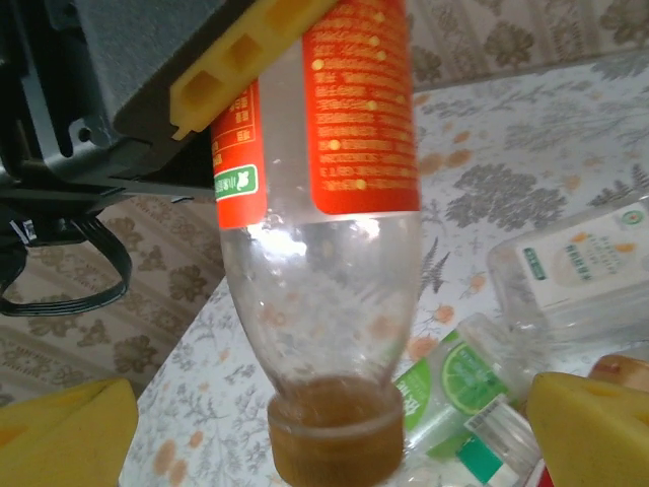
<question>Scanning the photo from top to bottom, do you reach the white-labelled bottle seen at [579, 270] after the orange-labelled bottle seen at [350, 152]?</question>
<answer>yes</answer>
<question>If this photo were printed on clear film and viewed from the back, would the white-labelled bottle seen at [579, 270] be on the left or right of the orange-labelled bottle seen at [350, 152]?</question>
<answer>left</answer>
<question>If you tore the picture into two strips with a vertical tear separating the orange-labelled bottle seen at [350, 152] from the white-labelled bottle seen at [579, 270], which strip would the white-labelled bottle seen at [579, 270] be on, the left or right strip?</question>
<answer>right</answer>
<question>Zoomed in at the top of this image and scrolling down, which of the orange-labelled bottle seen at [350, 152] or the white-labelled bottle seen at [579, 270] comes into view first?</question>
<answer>the orange-labelled bottle</answer>
